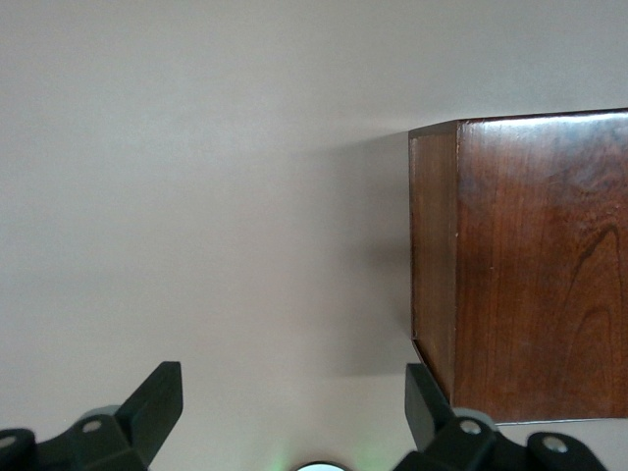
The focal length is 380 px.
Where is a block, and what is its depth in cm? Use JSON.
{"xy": [520, 196], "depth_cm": 37.9}
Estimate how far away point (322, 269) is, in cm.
62.1
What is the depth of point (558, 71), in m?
0.55
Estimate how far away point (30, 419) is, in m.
0.69
